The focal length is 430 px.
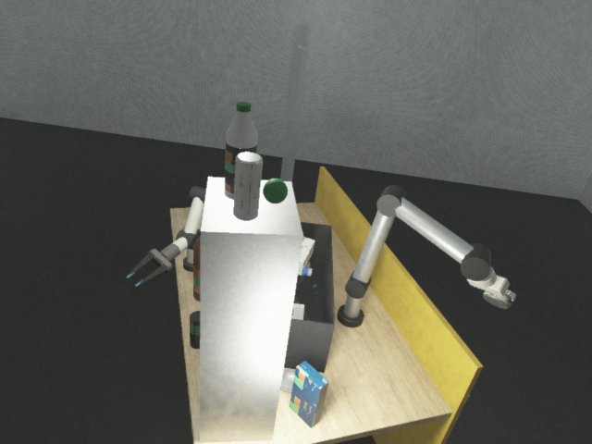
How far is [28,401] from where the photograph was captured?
6.221 ft

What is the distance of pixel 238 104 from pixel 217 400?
742 millimetres

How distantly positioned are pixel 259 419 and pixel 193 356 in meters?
0.380

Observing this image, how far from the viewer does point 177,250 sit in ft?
5.263

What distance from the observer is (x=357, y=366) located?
4.933 feet

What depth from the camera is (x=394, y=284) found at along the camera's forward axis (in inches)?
66.81

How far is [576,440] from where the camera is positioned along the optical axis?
2.052 metres

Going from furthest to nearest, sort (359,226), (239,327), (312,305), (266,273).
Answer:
(359,226) → (312,305) → (239,327) → (266,273)

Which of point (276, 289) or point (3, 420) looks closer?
point (276, 289)

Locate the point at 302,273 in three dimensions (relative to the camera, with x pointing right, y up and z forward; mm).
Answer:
(27, -200, 1687)

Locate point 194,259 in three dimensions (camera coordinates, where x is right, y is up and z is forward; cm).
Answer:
(-37.3, -13.8, 159.9)

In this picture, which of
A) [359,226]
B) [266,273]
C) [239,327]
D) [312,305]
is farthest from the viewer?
[359,226]

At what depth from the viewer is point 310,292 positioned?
1.806 meters

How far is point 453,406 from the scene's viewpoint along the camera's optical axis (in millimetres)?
1385

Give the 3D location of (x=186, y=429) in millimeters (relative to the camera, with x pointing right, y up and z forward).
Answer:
(-473, -896, 1872)

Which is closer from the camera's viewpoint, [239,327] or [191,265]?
[239,327]

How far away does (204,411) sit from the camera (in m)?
1.137

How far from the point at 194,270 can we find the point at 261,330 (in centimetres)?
69.2

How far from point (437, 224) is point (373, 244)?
0.810 feet

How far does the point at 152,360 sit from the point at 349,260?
3.602 ft

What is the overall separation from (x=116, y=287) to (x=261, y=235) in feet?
6.611

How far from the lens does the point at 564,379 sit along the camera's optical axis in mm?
2371
